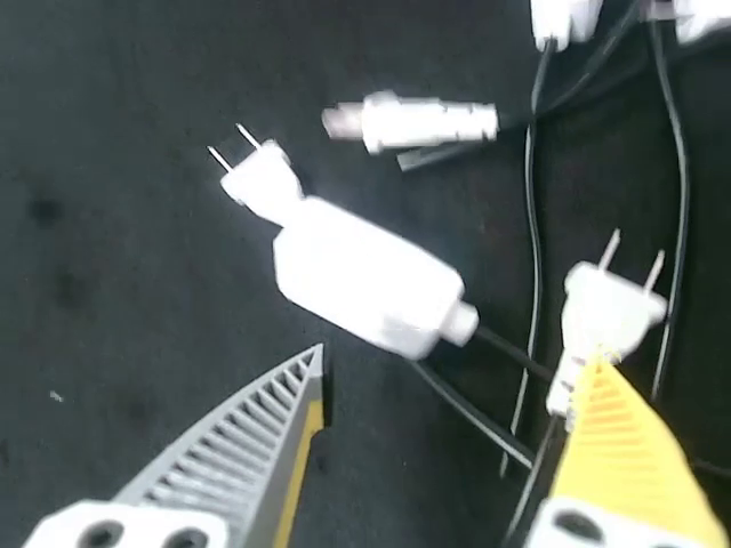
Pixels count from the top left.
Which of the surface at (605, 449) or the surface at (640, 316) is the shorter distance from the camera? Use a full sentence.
The nearer to the camera, of the surface at (605, 449) and the surface at (640, 316), is the surface at (605, 449).
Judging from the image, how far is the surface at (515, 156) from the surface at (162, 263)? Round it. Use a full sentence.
The Euclidean distance from the surface at (515, 156) to the surface at (162, 263) measures 13 cm.
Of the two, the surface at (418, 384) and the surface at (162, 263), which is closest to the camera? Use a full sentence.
Weighing the surface at (418, 384) against the surface at (162, 263) for camera distance, the nearer is the surface at (418, 384).
